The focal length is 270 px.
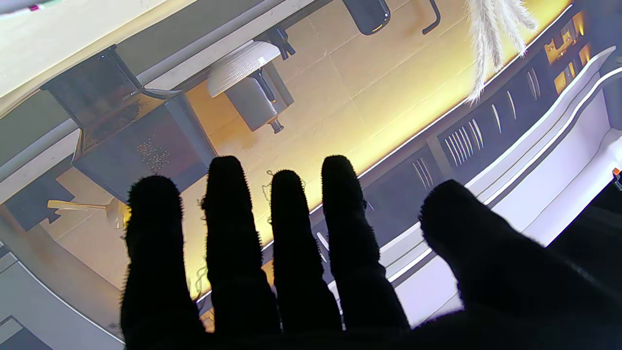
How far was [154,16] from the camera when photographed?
1.413ft

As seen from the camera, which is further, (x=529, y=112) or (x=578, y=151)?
(x=578, y=151)

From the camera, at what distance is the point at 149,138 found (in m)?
0.453

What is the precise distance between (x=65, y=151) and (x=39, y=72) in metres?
0.119

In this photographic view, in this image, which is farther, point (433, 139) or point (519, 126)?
point (519, 126)

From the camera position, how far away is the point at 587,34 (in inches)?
32.43

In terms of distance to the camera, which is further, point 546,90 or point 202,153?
point 546,90

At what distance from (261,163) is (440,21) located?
51.5 cm

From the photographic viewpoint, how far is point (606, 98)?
35.75 inches

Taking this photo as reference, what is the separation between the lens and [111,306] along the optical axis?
0.486 meters

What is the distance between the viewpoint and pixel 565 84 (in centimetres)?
80.2

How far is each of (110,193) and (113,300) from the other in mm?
204

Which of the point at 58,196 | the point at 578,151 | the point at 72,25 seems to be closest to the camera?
the point at 72,25

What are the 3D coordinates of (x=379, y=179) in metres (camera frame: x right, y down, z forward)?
(0.169, 0.012, 0.620)

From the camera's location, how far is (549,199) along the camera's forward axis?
0.824 metres

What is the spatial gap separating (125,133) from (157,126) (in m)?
0.050

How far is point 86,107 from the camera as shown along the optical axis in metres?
0.419

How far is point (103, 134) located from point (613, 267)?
292.3 cm

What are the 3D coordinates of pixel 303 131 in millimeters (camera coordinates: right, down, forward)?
(-6, -89, 542)

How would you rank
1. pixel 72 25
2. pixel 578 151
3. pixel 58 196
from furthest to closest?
1. pixel 578 151
2. pixel 58 196
3. pixel 72 25

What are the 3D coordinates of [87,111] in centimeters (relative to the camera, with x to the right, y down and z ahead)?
(-35.1, -10.2, 42.1)

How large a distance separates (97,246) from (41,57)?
304 mm

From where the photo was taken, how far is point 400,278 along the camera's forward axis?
23.83 inches
